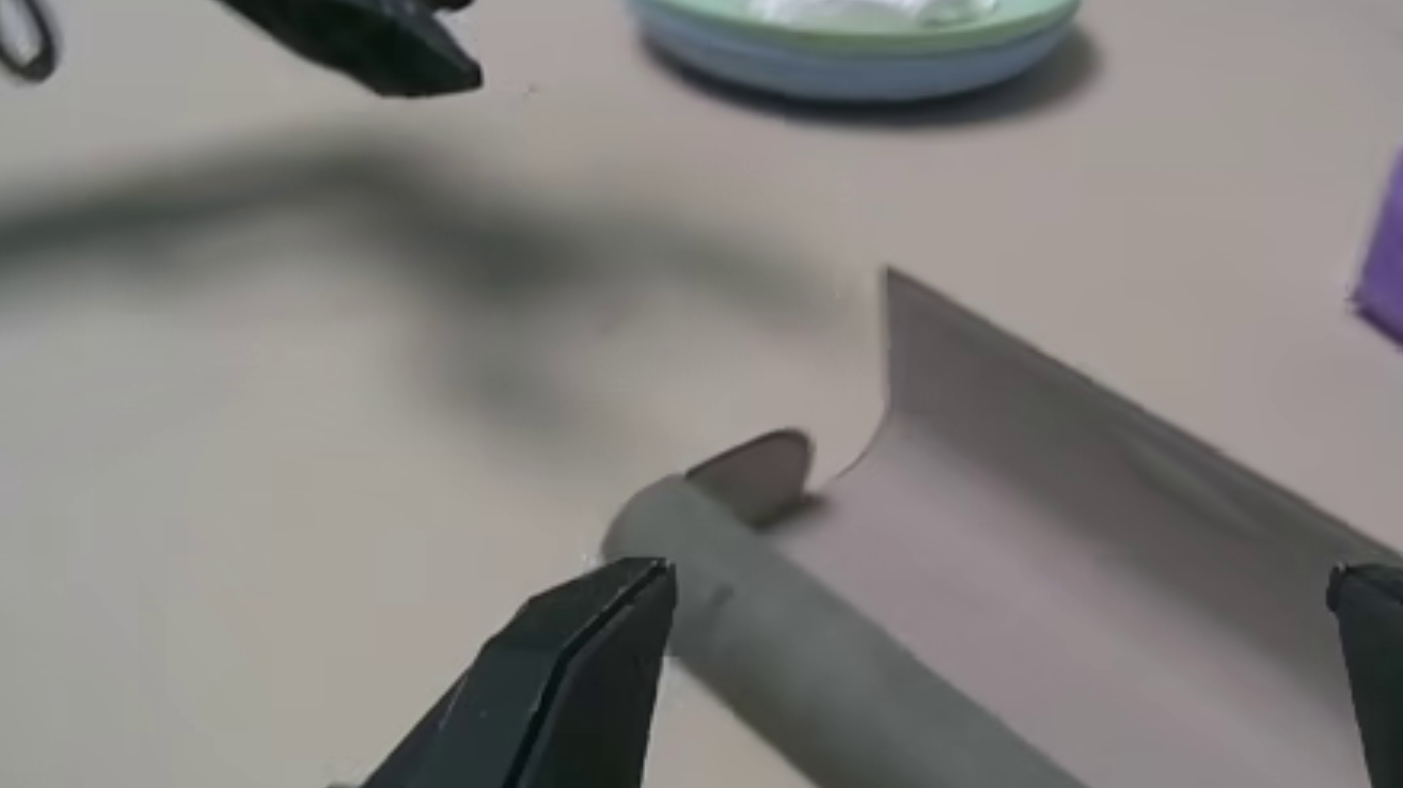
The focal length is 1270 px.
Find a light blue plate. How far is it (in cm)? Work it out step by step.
Pixel: (728, 56)
Endpoints: (662, 48), (1033, 65)
Span in the image = sqrt((1033 - 662)**2 + (65 - 48)**2) = 371 px
Physical span ~ 14.4 cm
Distance from the camera = focal length * physical span / span in the image = 1270 * 14.4 / 371 = 49.3 cm
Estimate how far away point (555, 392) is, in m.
0.327
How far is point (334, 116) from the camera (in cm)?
44.3
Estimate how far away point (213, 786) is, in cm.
22.7
